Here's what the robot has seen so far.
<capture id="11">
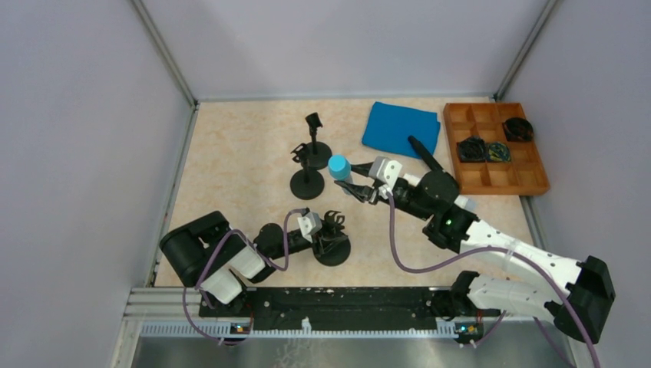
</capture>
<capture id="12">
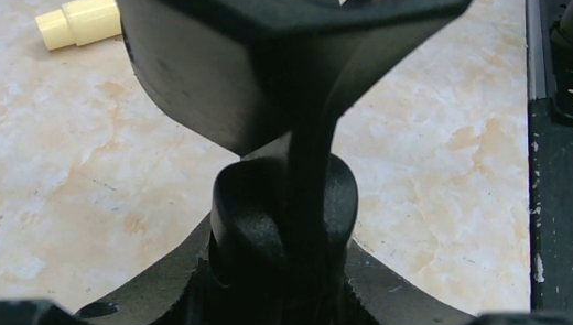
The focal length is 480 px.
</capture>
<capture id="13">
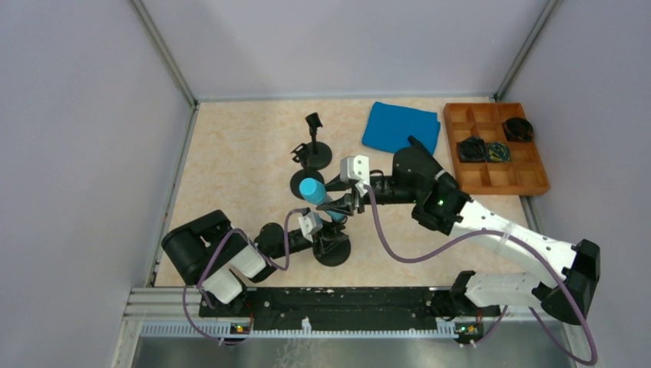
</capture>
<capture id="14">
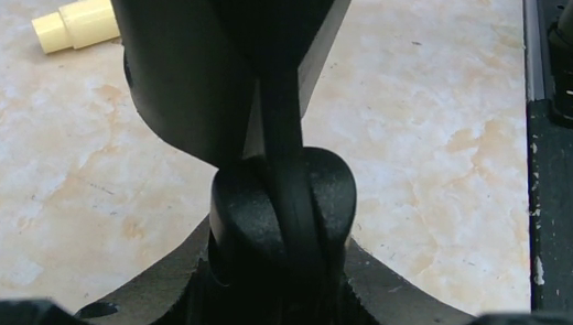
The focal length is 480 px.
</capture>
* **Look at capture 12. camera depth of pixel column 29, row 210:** 0.254 m
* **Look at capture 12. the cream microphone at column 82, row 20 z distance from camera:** 0.331 m
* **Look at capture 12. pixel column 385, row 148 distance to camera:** 0.307 m
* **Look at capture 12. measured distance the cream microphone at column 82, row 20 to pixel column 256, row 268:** 0.307 m
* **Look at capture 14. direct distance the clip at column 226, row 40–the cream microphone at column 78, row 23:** 0.302 m
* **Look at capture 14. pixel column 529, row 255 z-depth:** 0.264 m
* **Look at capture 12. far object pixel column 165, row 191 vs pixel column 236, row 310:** pixel column 165, row 191
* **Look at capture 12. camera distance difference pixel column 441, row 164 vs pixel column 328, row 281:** 0.210 m
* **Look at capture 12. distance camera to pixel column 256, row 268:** 0.084 m
